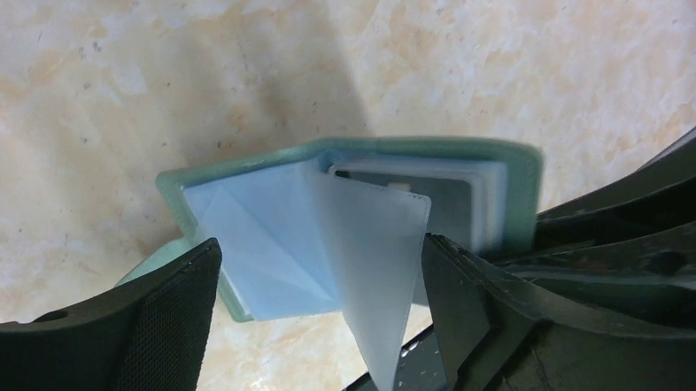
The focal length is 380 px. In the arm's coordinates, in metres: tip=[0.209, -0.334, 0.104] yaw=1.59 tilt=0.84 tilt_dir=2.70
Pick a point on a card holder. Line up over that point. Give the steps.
Card holder: at (237, 173)
Going straight down, the gripper lands at: (301, 231)
Offset right in the image ≈ -0.026 m
Offset up in the image ≈ 0.027 m
Image right, in the arm's axes = (cos(yaw), sin(yaw)) = (cos(1.59), sin(1.59)) = (-0.019, 1.000)
Image up, in the arm's axes = (-sin(yaw), cos(yaw)) = (-1.000, -0.019)
Move = offset right * image right + offset up * image up = -0.026 * (-0.019, 1.000) + 0.027 * (-1.000, -0.019) = (-0.027, -0.027) m
Target = tip + move = (0.209, -0.334) + (-0.027, -0.027) = (0.182, -0.361) m
Length of the move = sqrt((-0.027)^2 + (-0.027)^2) = 0.038 m
Lined up before moving (within 0.02 m)? 0.038 >= 0.02, so no
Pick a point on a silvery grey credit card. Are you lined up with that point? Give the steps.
Silvery grey credit card: at (454, 203)
Going straight down, the gripper lands at: (301, 231)
Offset right in the image ≈ 0.039 m
Offset up in the image ≈ 0.017 m
Image right, in the arm's axes = (cos(yaw), sin(yaw)) = (cos(1.59), sin(1.59)) = (-0.019, 1.000)
Image up, in the arm's axes = (-sin(yaw), cos(yaw)) = (-1.000, -0.019)
Move = offset right * image right + offset up * image up = 0.039 * (-0.019, 1.000) + 0.017 * (-1.000, -0.019) = (-0.018, 0.039) m
Target = tip + move = (0.209, -0.334) + (-0.018, 0.039) = (0.191, -0.295) m
Length of the move = sqrt((-0.018)^2 + 0.039^2) = 0.043 m
Lined up (within 0.02 m)? 0.043 >= 0.02, so no
